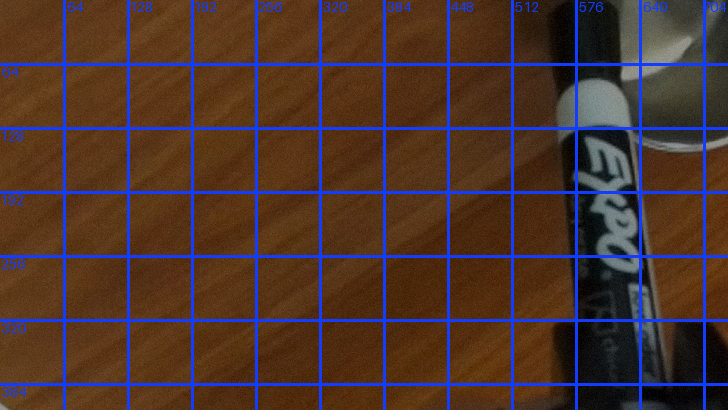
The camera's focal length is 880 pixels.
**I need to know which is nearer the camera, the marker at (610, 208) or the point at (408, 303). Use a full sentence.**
Of the marker at (610, 208) and the point at (408, 303), the shallower in depth is the marker at (610, 208).

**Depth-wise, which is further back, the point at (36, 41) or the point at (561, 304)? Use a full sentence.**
Seen from the camera, of the point at (36, 41) and the point at (561, 304) the further one is the point at (561, 304).

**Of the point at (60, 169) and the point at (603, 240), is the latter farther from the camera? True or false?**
False.

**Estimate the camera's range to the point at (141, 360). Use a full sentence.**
In this image, the depth of the point at (141, 360) is roughly 36.6 centimeters.

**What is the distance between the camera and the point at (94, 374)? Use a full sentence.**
The depth of the point at (94, 374) is 36.5 centimeters.

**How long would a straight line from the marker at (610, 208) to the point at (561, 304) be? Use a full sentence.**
The point at (561, 304) lies at a distance from the marker at (610, 208) of about 21.2 centimeters.

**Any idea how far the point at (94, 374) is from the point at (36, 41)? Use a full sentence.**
The estimated distance from the point at (36, 41) to the point at (94, 374) is 13.3 centimeters.

